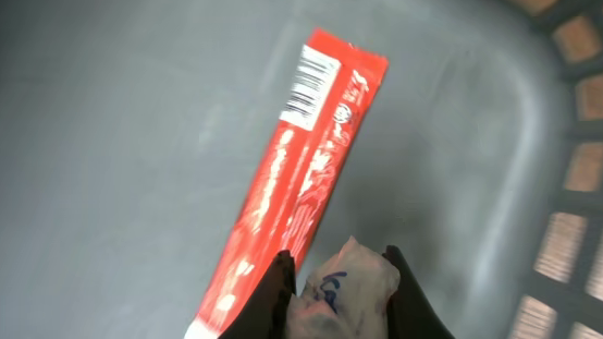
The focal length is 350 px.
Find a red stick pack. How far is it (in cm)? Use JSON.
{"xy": [340, 73], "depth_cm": 15.8}
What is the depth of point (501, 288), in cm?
15.9
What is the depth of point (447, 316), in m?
0.162
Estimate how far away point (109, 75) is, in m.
0.144
